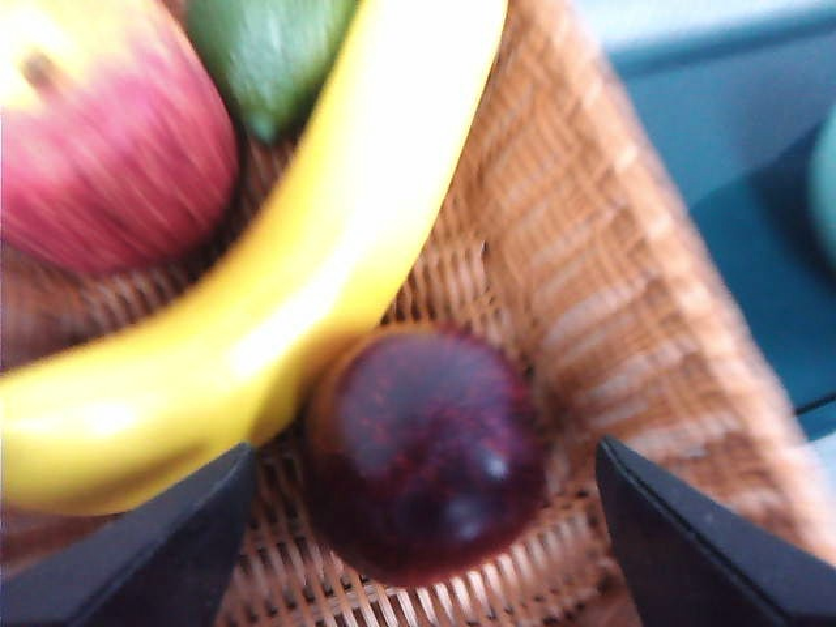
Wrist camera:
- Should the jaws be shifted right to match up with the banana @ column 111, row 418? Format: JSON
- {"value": false}
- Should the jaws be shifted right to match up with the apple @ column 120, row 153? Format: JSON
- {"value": false}
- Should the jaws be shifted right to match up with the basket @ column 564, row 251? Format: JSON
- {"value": true}
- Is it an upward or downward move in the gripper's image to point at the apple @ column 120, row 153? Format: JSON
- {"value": "up"}
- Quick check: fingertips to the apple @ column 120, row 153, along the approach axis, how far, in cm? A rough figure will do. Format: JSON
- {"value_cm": 3}
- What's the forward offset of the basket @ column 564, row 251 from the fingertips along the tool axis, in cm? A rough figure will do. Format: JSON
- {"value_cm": 6}
